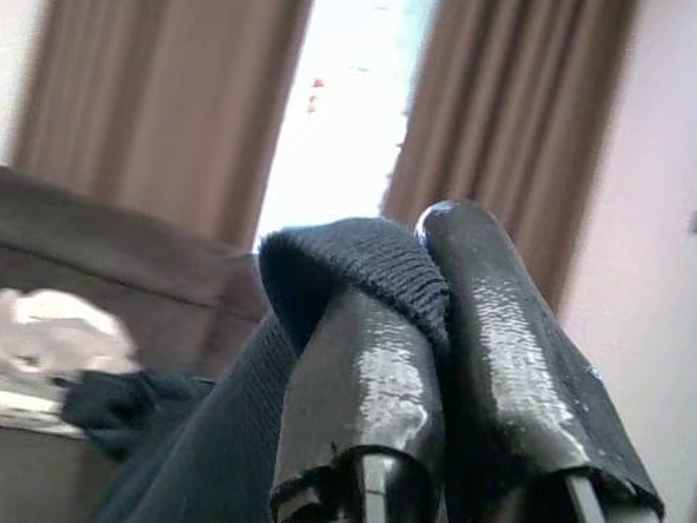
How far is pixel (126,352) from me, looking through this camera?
1110 millimeters.

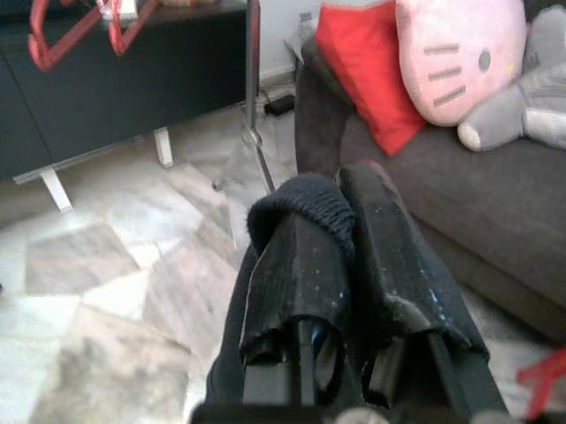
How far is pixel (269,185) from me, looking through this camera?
1035 millimeters.

